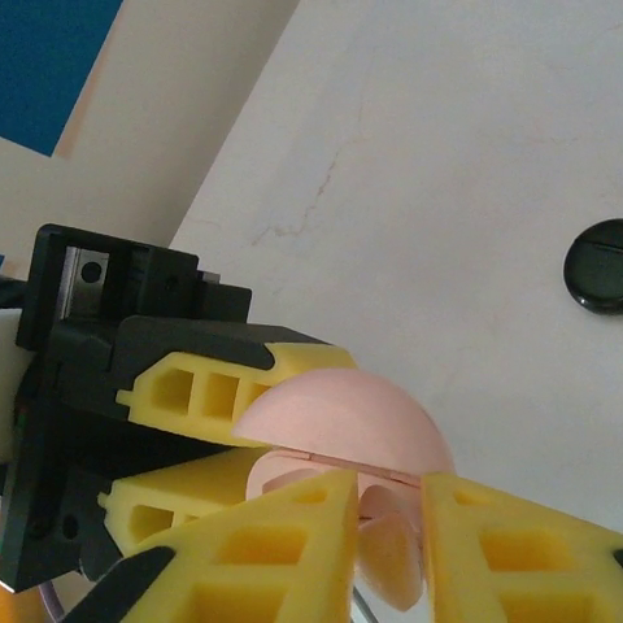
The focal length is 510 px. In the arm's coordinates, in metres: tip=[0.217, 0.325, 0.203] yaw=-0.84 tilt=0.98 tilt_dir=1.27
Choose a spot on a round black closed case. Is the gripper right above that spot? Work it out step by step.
Round black closed case: pixel (617, 269)
Going straight down, the gripper lands at: (391, 493)
Gap right in the picture ≈ 0.009 m
Gap up in the picture ≈ 0.102 m
Picture right, in the arm's axes = (cos(yaw), sin(yaw)) = (cos(-0.84), sin(-0.84)) = (0.667, -0.745)
Picture up, in the arm's axes = (-sin(yaw), cos(yaw)) = (0.745, 0.667)
Move = gap right × picture right + gap up × picture up = 0.009 × (0.667, -0.745) + 0.102 × (0.745, 0.667) = (0.082, 0.061) m
Target = tip + move = (0.217, 0.325) + (0.082, 0.061) = (0.299, 0.386) m
Length of the move = √(0.082² + 0.061²) = 0.102 m
Lined up (within 0.02 m)? 0.102 ≥ 0.02, so no
